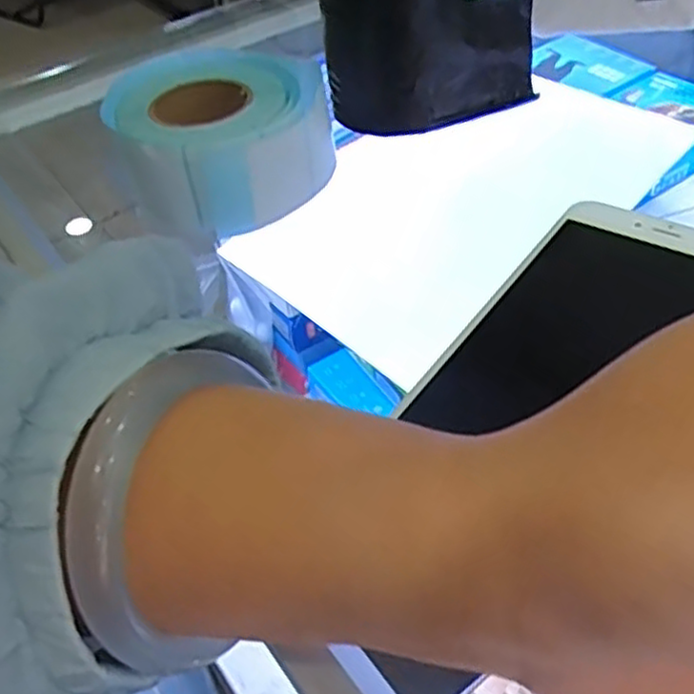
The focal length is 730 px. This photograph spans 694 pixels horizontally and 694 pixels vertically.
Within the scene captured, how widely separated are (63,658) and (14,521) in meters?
0.03

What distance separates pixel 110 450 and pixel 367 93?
252 mm

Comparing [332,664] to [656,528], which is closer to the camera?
[656,528]

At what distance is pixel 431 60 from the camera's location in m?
0.33

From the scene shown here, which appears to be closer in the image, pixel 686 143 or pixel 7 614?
pixel 7 614

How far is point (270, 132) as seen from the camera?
0.29m

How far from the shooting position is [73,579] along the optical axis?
0.458 ft

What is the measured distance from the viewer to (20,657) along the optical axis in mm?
141

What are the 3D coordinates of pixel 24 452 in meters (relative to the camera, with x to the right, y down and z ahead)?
(-0.064, 0.021, 0.146)

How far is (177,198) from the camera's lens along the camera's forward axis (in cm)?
30.4

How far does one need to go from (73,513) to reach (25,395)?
0.090 ft

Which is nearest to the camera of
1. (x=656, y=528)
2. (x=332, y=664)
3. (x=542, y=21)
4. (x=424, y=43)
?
(x=656, y=528)

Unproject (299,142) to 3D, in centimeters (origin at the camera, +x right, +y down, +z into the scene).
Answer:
(-1.9, -8.4, 30.0)

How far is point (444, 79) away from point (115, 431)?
0.26m

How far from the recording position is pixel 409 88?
337 mm

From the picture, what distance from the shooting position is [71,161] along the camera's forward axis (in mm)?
504

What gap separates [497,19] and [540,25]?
0.08m

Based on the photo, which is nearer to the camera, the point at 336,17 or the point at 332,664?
the point at 332,664

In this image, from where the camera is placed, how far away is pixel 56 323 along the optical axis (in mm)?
162

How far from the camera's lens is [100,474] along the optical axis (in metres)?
0.14

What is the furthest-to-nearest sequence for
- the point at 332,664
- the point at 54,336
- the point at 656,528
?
the point at 332,664
the point at 54,336
the point at 656,528

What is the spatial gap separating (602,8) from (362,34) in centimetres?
15.5

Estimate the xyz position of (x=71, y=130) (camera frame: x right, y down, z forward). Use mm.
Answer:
(-178, -141, 473)
